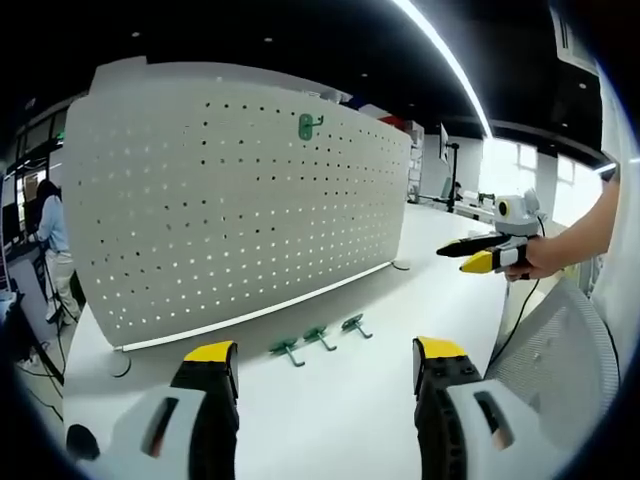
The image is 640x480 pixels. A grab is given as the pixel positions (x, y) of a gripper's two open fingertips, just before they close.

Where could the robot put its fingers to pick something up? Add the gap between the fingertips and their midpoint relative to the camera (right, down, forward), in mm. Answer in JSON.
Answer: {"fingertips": [[331, 330], [371, 319]], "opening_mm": 78, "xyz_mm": [49, 136, 338]}

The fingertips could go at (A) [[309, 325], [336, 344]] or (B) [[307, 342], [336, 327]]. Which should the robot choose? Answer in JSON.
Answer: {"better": "A", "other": "slips"}

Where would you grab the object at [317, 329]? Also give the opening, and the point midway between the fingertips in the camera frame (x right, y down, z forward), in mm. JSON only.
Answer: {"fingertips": [[316, 349], [322, 322]], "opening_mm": 64, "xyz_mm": [-6, 142, 314]}

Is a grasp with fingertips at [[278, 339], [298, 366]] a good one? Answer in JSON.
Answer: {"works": true}

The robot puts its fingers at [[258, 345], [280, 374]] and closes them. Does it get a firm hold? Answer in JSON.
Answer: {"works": false, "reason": "misses"}

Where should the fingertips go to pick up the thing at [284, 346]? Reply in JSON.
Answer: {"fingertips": [[280, 335], [283, 366]]}

